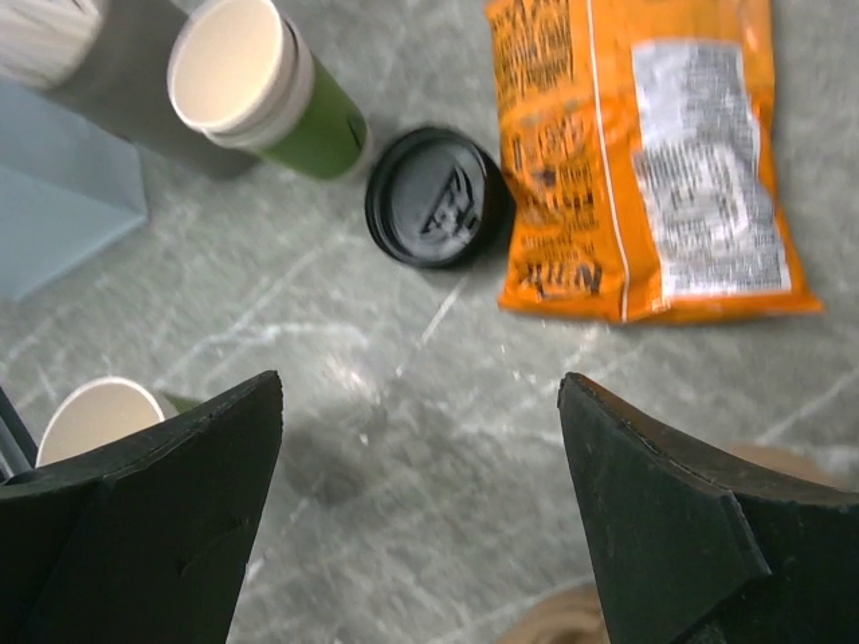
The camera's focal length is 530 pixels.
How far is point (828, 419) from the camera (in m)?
0.28
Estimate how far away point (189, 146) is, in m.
0.42
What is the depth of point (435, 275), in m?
0.38
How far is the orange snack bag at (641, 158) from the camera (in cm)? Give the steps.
Actual span ~ 14.7 cm
Edge pixels: (503, 165), (772, 153)
Span in pixels = sqrt((772 - 503)**2 + (165 - 153)**2) = 269 px
Depth = focal length * actual span / span in pixels = 530 * 14.7 / 269 = 29.0 cm
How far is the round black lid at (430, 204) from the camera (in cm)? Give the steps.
Actual span ~ 9.1 cm
Edge pixels: (388, 253), (480, 148)
Span in pixels = sqrt((480 - 388)**2 + (253 - 148)**2) = 140 px
Depth = focal length * actual span / span in pixels = 530 * 9.1 / 140 = 34.5 cm
